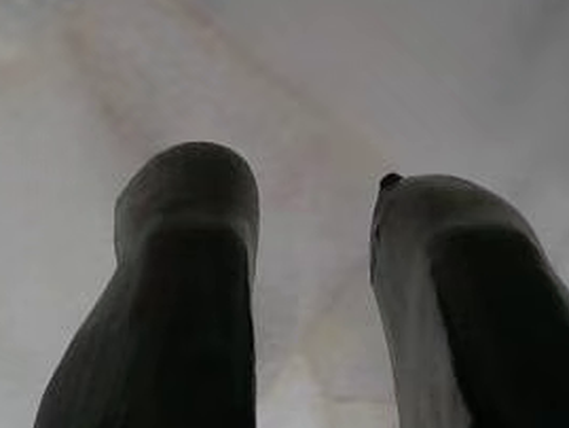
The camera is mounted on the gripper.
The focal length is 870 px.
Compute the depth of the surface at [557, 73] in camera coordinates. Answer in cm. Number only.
67.3
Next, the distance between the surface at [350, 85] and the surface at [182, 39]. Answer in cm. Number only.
13.7
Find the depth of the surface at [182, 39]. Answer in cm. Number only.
66.8
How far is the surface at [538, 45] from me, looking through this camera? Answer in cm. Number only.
67.3
